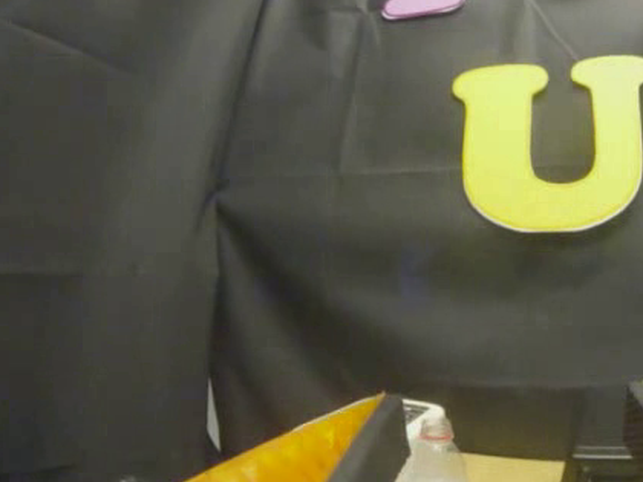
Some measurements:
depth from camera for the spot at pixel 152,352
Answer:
86.9 cm
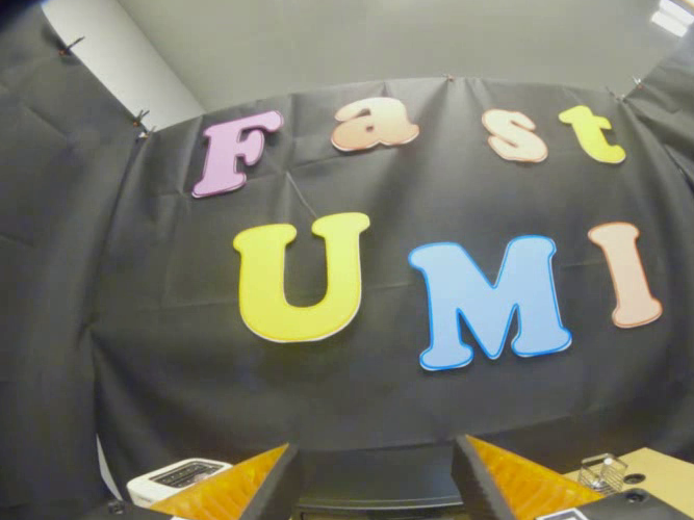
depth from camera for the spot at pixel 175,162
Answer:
107.8 cm
